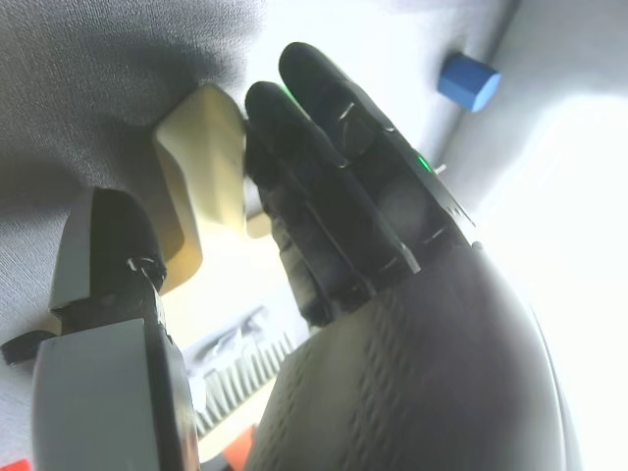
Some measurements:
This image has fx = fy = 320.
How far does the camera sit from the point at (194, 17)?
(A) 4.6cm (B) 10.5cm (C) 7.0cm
B
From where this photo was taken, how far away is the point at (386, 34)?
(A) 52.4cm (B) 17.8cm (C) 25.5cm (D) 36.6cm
B
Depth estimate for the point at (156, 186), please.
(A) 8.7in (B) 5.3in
B
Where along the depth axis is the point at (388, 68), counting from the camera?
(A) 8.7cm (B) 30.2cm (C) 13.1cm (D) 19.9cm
D
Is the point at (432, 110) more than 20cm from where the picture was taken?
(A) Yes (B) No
A
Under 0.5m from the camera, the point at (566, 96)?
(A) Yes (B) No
A
